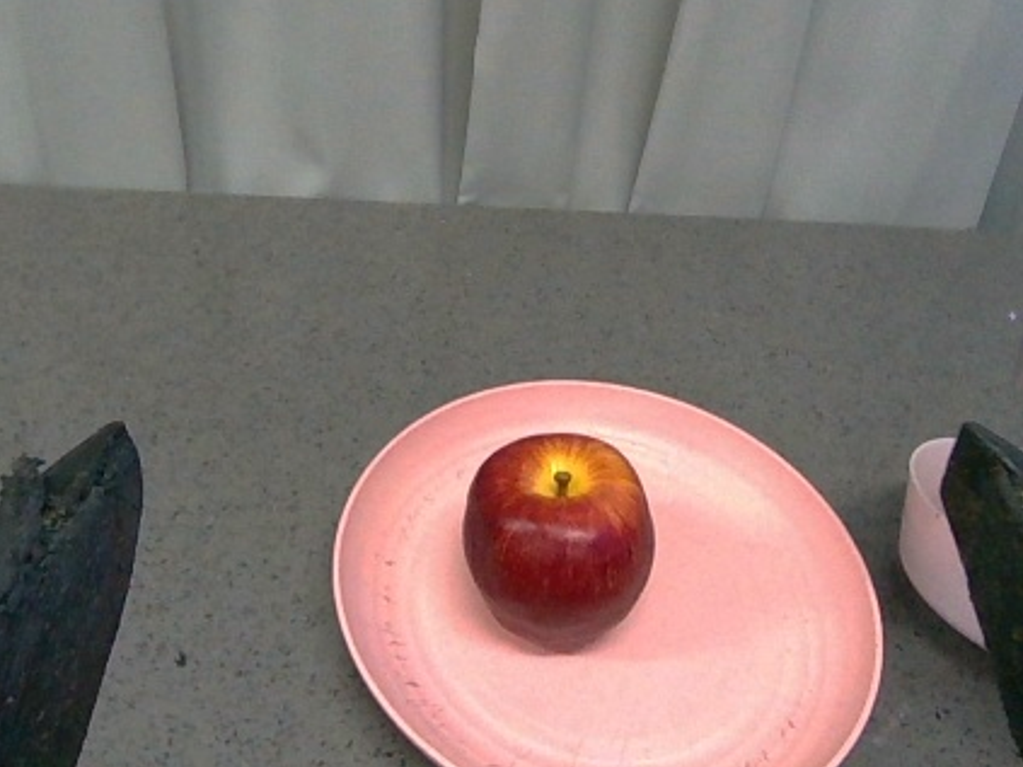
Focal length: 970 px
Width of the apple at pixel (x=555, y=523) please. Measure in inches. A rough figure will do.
3
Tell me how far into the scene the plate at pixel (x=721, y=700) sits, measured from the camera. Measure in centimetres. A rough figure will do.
38
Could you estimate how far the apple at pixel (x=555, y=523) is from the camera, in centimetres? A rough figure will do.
37
